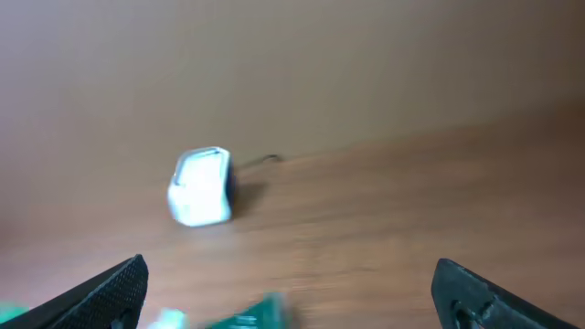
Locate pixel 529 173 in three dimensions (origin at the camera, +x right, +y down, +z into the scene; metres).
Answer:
(0.322, 0.013, 0.394)

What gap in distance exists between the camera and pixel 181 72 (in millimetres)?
578

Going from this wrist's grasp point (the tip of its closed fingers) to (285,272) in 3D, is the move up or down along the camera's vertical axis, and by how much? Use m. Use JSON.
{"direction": "down", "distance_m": 0.095}

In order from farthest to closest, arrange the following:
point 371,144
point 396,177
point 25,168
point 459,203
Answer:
1. point 25,168
2. point 371,144
3. point 396,177
4. point 459,203

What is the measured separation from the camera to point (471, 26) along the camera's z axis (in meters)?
0.507

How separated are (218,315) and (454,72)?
0.553m

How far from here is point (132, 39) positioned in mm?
556

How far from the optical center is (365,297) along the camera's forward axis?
292 mm

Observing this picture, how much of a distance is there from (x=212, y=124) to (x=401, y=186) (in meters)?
0.393

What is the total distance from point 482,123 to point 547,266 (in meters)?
0.356

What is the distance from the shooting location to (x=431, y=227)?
1.161ft

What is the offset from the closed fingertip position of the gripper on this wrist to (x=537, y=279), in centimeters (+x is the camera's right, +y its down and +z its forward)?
(22.1, 6.9, 16.8)

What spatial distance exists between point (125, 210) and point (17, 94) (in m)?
0.333

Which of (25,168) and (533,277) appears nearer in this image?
(533,277)

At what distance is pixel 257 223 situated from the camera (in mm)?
461

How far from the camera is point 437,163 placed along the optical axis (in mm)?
478

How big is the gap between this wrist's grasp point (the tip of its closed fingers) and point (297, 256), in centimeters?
28.9

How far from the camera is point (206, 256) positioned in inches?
16.64

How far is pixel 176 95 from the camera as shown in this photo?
1.966ft

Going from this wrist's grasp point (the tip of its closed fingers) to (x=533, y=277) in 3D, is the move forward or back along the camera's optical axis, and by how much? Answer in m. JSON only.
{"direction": "forward", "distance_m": 0.170}

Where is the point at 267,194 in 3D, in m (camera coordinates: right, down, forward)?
(-0.041, 0.056, 0.538)

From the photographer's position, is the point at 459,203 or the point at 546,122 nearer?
the point at 459,203

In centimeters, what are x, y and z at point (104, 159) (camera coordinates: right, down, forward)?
(-42.9, -0.9, 68.3)

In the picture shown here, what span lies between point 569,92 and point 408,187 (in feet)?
1.296

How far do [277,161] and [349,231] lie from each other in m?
0.300

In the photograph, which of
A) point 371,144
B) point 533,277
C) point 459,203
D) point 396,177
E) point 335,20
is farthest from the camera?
point 371,144
